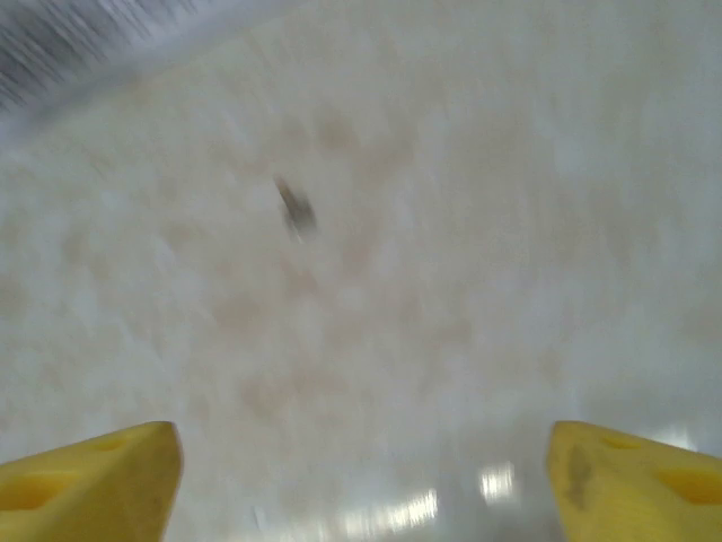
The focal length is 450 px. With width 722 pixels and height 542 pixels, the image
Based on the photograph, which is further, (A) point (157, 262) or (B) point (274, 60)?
(B) point (274, 60)

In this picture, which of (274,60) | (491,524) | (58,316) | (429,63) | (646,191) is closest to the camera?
(491,524)

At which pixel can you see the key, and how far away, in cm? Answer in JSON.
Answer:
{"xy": [297, 207], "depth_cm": 35.3}

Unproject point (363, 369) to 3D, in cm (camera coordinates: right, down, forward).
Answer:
(0.2, 6.0, 28.3)

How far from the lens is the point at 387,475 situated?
0.254 meters

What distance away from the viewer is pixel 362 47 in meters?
0.398

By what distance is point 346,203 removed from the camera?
0.338 meters

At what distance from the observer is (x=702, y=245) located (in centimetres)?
24.3

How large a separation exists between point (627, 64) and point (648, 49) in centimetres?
1.7

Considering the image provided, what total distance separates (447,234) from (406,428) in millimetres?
128

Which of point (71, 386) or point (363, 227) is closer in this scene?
point (363, 227)

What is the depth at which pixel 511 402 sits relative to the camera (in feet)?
0.808

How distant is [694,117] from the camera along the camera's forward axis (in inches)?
10.68

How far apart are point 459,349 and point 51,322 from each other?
368 millimetres

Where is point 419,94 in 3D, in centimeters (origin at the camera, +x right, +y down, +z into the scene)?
(4.6, -14.5, 35.5)

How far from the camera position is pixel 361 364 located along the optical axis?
28.5 cm

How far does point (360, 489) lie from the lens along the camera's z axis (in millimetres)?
256

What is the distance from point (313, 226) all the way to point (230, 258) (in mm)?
74
